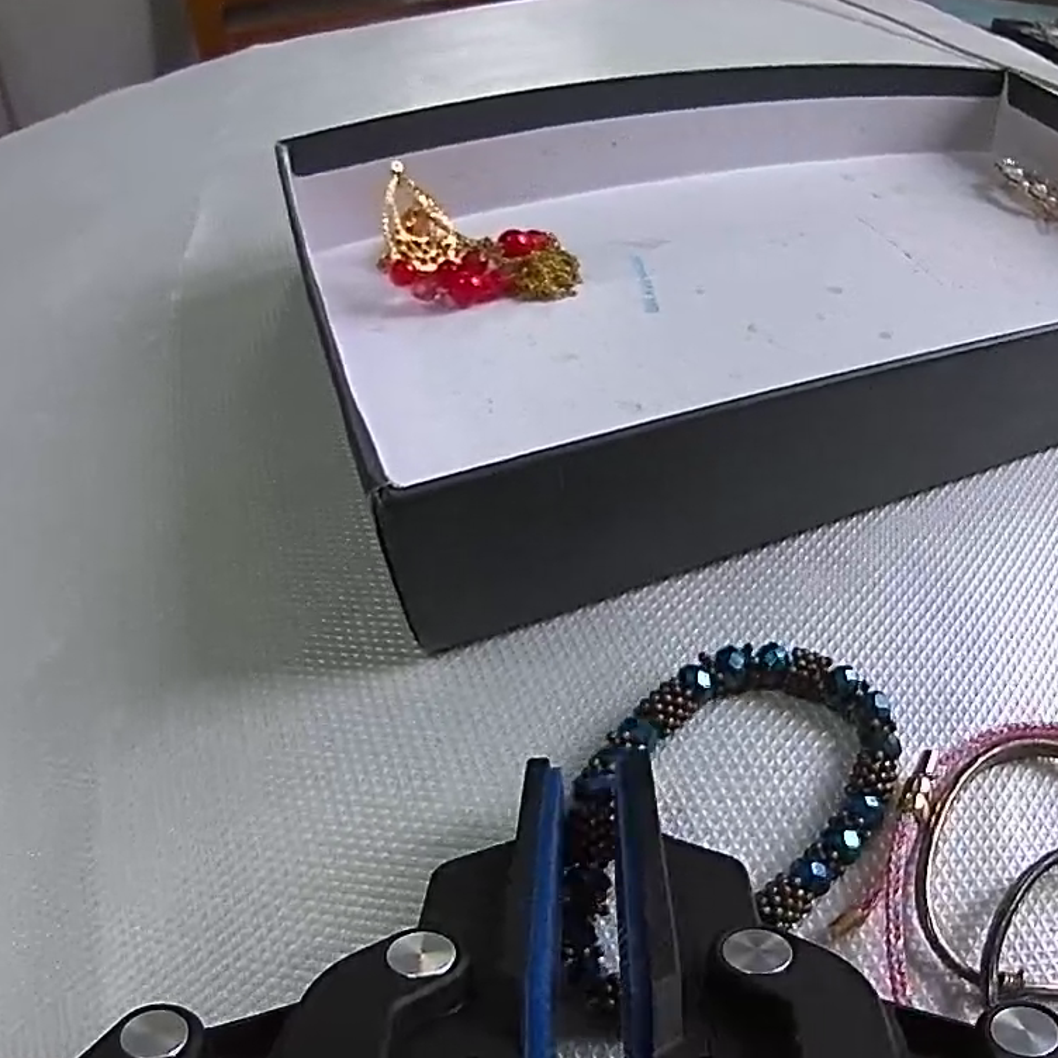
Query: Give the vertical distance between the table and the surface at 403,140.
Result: 3.2 cm
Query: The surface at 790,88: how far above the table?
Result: 3.1 cm
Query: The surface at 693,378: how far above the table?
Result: 0.0 cm
